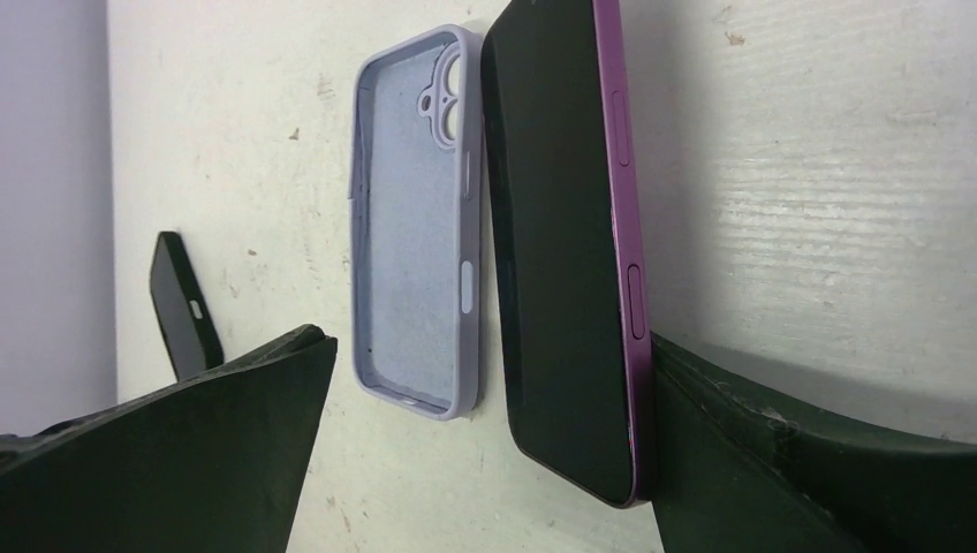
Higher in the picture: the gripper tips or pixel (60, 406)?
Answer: the gripper tips
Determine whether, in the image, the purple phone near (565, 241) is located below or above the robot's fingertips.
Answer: above
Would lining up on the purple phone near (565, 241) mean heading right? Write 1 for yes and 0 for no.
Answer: 1
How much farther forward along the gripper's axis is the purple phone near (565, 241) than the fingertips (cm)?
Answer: 1.1
